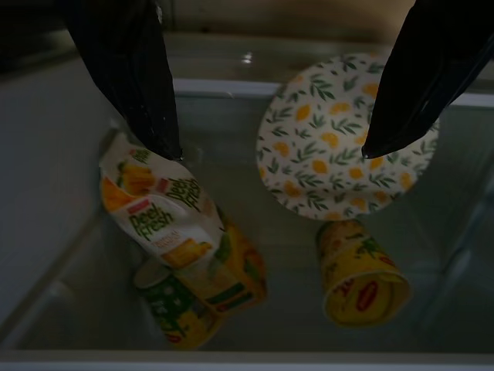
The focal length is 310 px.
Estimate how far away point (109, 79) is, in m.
0.069
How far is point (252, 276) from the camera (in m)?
0.226
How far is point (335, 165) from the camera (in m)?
0.225
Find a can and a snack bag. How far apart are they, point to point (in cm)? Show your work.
Can: pixel (187, 322), depth: about 24.2 cm
Snack bag: pixel (153, 197), depth: about 18.6 cm
Offset across the image: about 10.1 cm
Depth offset = 24.2 - 18.6 = 5.6 cm
Distance = sqrt(offset across the image^2 + depth offset^2) = sqrt(10.1^2 + 5.6^2) = 11.5 cm
